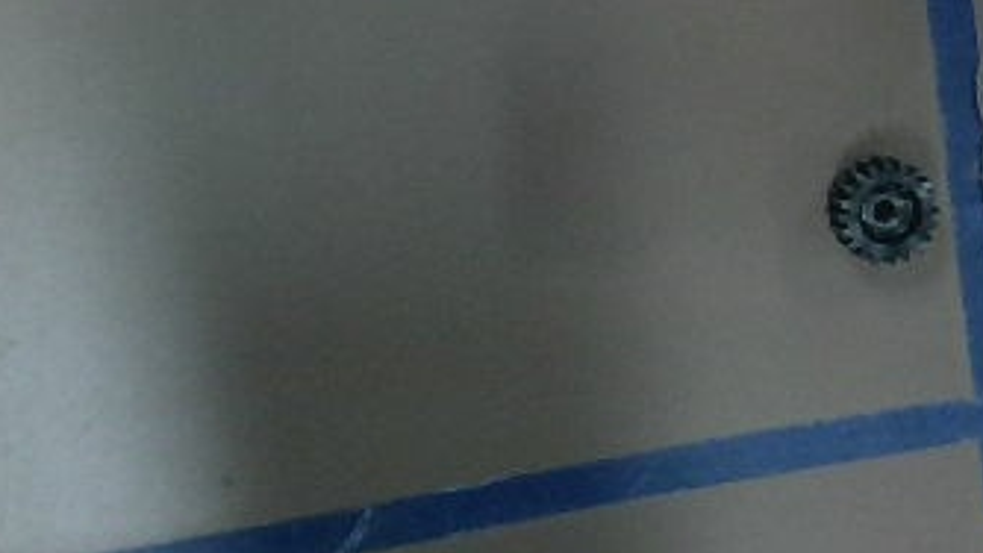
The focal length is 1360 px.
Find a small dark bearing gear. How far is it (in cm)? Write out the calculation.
Position in the image: (881, 204)
Edge pixels: (828, 210), (937, 210)
Apparent span = 937 - 828 = 109 px
True span: about 2.3 cm
Depth = focal length * true span / apparent span = 1360 * 2.3 / 109 = 28.7 cm
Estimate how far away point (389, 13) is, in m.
0.278
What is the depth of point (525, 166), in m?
0.282
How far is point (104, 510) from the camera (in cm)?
28.4
